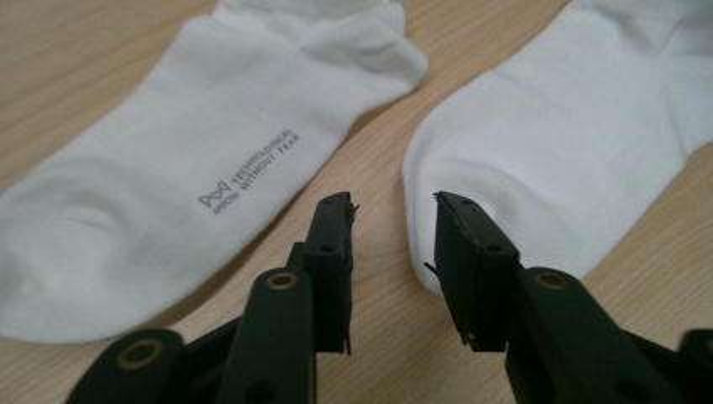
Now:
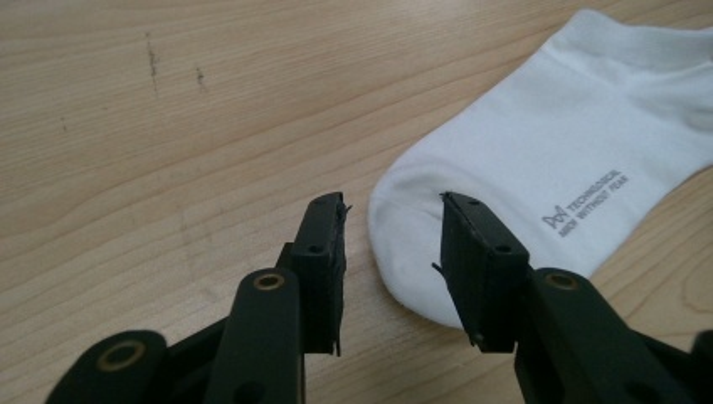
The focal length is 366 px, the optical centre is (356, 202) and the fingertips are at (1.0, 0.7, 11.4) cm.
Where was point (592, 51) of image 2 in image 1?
[265, 7]
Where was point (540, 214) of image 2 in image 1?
[198, 195]
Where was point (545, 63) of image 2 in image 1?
[206, 29]
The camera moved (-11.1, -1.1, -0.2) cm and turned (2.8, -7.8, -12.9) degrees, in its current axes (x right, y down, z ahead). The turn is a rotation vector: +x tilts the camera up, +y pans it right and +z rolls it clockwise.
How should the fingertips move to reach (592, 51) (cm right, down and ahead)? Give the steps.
In image 1: (265, 7)
Lens distortion: small
With the camera's turn undone = (265, 7) rotated by (-2.8, 7.8, 12.9) degrees = (359, 23)
Parallax in x = 359 - 592 = -233 px
Pixels from centre = 359 - 356 = 3 px
Depth = (focal length · move right - pixels from centre · move ahead) / parallax = (366 · (-11.1) - 3 · (-0.2)) / (-233) = (-4062.6 - (-0.6)) / (-233) = -4062 / (-233) = 17.4 cm
Right of the camera = (x - centre x) · depth / focal length = (592 - 356) · 17.4 / 366 = 11.2 cm
Down from the camera = (y - centre y) · depth / focal length = (51 - 202) · 17.4 / 366 = -7.2 cm
Offset = (right, down, depth) - fingertips = (11.2, -7.2, 17.4) - (1.0, 0.7, 11.4) = (10.2, -7.9, 6.0) cm
Would closing now pinch that exact spot? no
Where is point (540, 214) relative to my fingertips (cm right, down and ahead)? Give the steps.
In image 1: (198, 195)
Lens distortion: small
With the camera's turn undone = (198, 195) rotated by (-2.8, 7.8, 12.9) degrees = (257, 185)
Parallax in x = 257 - 540 = -283 px
Pixels from centre = 257 - 356 = -99 px
Depth = (focal length · move right - pixels from centre · move ahead) / parallax = (366 · (-11.1) - (-99) · (-0.2)) / (-283) = (-4062.6 - 19.8) / (-283) = -4082.4 / (-283) = 14.4 cm
Right of the camera = (x - centre x) · depth / focal length = (540 - 356) · 14.4 / 366 = 7.2 cm
Down from the camera = (y - centre y) · depth / focal length = (214 - 202) · 14.4 / 366 = 0.5 cm
Offset = (right, down, depth) - fingertips = (7.2, 0.5, 14.4) - (1.0, 0.7, 11.4) = (6.2, -0.2, 3.0) cm
Would closing now pinch that exact spot? no
